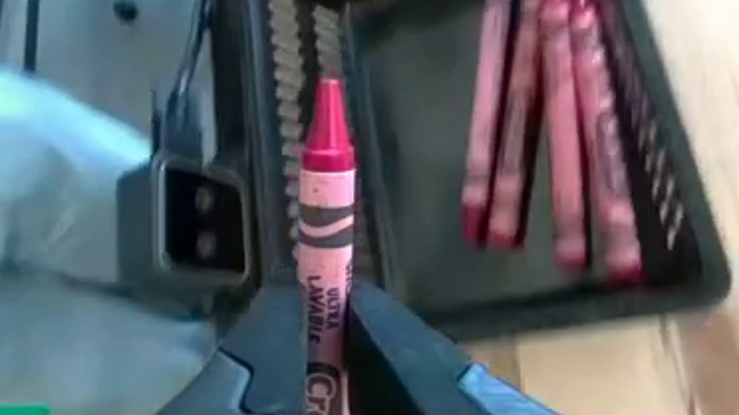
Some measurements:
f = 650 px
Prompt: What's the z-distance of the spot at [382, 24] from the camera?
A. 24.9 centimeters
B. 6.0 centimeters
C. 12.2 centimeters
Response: A

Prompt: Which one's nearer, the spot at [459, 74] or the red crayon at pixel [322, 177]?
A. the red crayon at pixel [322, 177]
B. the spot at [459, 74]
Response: A

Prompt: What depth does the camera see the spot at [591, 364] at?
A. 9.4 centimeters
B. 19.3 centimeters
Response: B

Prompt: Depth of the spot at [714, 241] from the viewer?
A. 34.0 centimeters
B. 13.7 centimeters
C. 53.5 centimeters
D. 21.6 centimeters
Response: B

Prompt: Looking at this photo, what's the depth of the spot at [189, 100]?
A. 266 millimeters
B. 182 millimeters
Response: A

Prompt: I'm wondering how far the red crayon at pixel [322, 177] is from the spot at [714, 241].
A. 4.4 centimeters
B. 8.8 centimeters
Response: B

